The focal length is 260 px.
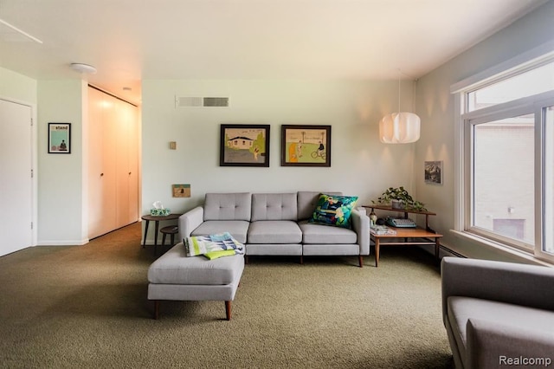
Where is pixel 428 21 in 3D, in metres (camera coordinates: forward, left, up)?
(2.31, -1.37, 1.48)

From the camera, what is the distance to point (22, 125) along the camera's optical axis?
359cm

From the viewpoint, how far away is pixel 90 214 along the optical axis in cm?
405

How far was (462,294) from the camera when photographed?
151 cm

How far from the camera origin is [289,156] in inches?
153

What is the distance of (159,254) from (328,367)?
9.06 ft

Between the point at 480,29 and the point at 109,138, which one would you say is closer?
the point at 480,29

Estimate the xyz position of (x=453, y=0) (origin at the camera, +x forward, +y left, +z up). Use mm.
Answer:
(2023, -1395, 1457)

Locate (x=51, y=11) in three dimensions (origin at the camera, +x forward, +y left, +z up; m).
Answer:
(2.18, 1.92, 1.47)

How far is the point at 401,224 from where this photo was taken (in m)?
3.39

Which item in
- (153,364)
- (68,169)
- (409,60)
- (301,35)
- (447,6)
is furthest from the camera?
(68,169)

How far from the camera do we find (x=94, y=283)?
2.56 m

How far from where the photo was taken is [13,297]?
89.9 inches

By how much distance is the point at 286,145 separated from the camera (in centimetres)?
387

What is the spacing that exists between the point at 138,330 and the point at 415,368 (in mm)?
1823

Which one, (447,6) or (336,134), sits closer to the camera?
(447,6)

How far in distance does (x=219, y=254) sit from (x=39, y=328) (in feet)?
4.43

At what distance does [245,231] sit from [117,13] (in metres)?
2.43

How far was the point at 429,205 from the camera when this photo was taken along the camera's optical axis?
360cm

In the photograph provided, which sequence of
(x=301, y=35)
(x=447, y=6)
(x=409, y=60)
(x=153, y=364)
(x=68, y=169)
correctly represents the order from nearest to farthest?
(x=153, y=364) < (x=447, y=6) < (x=301, y=35) < (x=409, y=60) < (x=68, y=169)

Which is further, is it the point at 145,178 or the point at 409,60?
the point at 145,178

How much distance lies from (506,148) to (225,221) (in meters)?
3.24

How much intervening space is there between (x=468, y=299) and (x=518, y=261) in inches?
51.4
